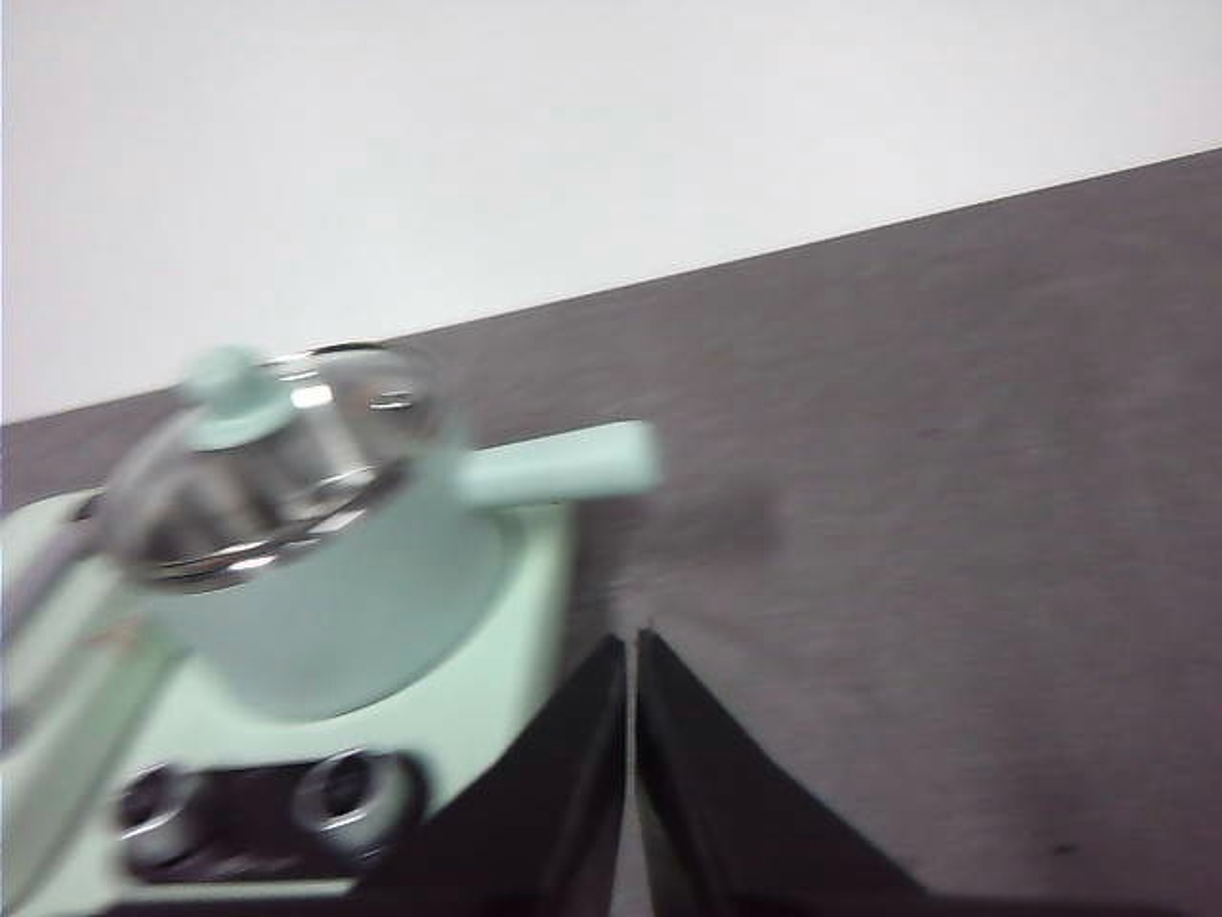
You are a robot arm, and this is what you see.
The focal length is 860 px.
(1) Sliding the straight side handle away from the lid? Push it left or right, as the camera sees it?
Solution: right
(2) Say someone nudges the lid straight toward the middle of the picture. Would it slide left or right?
Solution: right
